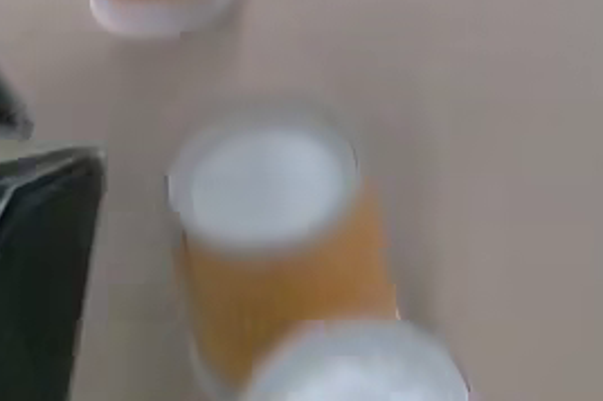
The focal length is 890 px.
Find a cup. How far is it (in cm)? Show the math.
Pixel: (282, 230)
Opposite edges: (178, 267), (382, 228)
Size in the image = √((382 - 178)² + (267 - 228)²) = 208 px
True size ≈ 5.6 cm
Depth = focal length × true size / size in the image = 890 × 5.6 / 208 = 24.0 cm
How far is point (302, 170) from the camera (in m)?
0.23
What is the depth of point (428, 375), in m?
0.18
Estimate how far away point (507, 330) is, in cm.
28.9
